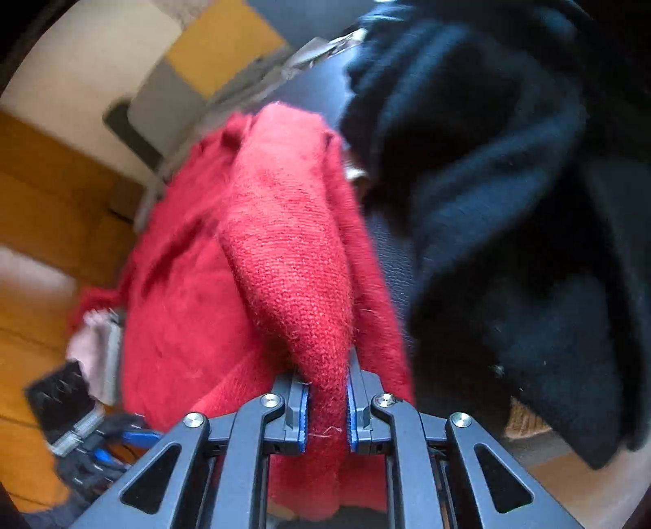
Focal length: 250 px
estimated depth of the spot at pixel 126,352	0.328 meters
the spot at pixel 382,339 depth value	0.103 meters
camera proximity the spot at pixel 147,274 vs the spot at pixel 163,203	The spot at pixel 147,274
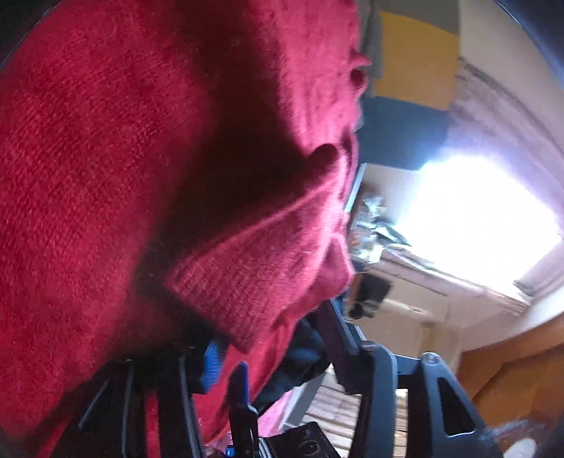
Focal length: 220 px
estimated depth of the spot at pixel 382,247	1.537 meters
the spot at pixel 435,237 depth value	1.342 meters
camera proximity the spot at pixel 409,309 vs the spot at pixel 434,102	The spot at pixel 434,102
